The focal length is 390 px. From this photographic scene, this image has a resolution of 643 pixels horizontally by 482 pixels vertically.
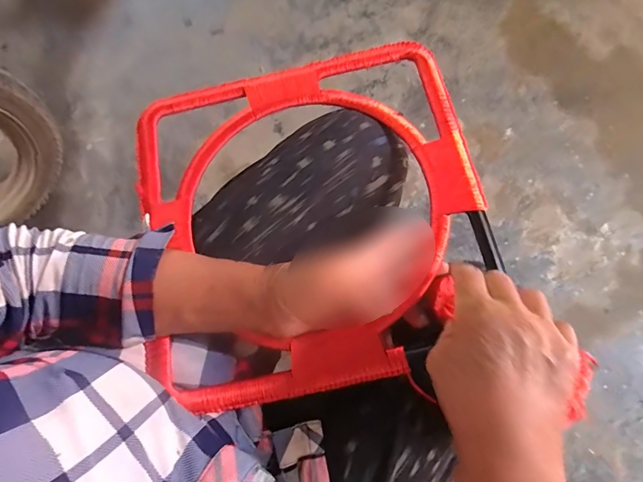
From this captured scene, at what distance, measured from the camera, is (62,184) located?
849mm

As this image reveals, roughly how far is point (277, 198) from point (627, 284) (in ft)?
2.53

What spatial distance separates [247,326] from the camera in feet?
1.08

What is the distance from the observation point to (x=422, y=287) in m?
0.35

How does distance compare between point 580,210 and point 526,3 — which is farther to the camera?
point 526,3

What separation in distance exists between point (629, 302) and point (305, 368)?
751mm

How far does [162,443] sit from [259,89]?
0.34 m

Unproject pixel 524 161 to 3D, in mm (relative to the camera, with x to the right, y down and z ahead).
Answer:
(445, -175, 858)

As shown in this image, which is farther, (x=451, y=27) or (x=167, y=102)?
(x=451, y=27)

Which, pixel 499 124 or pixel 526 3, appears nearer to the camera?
pixel 499 124

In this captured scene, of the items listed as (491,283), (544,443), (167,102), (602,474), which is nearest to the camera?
(544,443)

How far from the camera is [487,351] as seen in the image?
24.5cm

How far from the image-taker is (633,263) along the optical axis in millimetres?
790

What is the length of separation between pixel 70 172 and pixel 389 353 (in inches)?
32.56

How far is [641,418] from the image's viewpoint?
27.37 inches

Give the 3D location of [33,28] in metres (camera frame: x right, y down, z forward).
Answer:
(-0.739, -0.544, 1.004)

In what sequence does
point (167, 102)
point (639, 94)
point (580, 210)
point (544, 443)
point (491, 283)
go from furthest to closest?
1. point (639, 94)
2. point (580, 210)
3. point (167, 102)
4. point (491, 283)
5. point (544, 443)

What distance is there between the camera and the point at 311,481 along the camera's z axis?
325mm

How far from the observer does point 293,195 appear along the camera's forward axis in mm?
381

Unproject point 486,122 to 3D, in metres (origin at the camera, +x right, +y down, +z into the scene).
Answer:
(0.359, -0.259, 0.855)

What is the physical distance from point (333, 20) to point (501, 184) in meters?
0.55

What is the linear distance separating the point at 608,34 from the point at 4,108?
1280 millimetres

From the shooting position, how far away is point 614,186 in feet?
2.75
